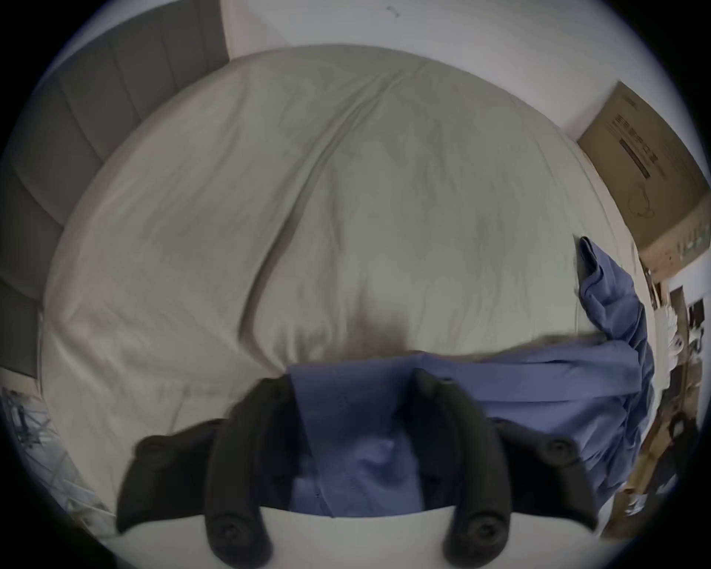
What distance is the point at (493, 294) from the camera at?
(A) 2.3 inches
(B) 0.6 inches
(C) 4.5 inches
(D) 1.2 inches
C

Depth estimate for the point at (405, 236), please.
(A) 1.2 inches
(B) 4.9 inches
(C) 2.4 inches
B

How far away does the point at (331, 178) sit from the point where this was shot?
(A) 2.7 inches
(B) 5.4 inches
(C) 10.9 inches
(D) 22.0 inches
B

Depth comparison between the point at (213, 345) and the point at (278, 171): which is farther?
(A) the point at (278, 171)
(B) the point at (213, 345)
A

How far into the scene is the point at (310, 238), counting from the camera?
(A) 11.2 inches
(B) 4.8 inches
(C) 17.2 inches
(D) 7.3 inches
B

Give me the range from the camera to the point at (229, 188).
(A) 5.3 inches
(B) 1.2 inches
(C) 0.6 inches
(D) 2.5 inches
A

